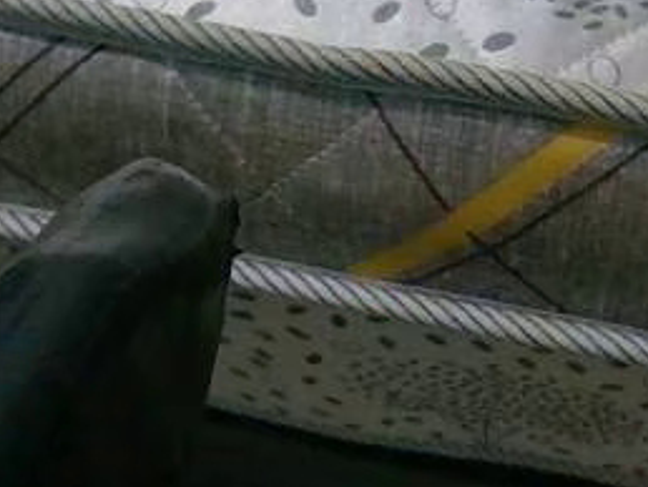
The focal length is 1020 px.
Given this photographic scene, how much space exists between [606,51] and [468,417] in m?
0.158

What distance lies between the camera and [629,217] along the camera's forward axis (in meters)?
0.267

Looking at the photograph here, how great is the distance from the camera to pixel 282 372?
38.6cm

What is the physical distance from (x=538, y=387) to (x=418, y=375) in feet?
0.138

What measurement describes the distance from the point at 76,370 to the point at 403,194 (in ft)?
0.722

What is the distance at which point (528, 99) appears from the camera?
26.5 cm

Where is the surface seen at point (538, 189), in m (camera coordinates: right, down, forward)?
(0.058, -0.014, 0.271)

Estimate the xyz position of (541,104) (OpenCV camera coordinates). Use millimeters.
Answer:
(57, -37, 264)

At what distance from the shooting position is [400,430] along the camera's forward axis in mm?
406

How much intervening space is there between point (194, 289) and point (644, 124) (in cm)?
19.6

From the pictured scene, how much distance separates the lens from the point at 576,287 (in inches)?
11.29

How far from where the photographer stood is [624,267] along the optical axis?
27.7 centimetres

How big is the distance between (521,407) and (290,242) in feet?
0.339

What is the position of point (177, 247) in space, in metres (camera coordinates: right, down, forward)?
(-0.011, 0.000, 0.084)

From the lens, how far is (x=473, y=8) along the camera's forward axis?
0.281m

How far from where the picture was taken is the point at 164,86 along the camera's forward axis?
292 millimetres

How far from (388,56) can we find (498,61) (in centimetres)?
3.0

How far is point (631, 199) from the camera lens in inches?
10.41
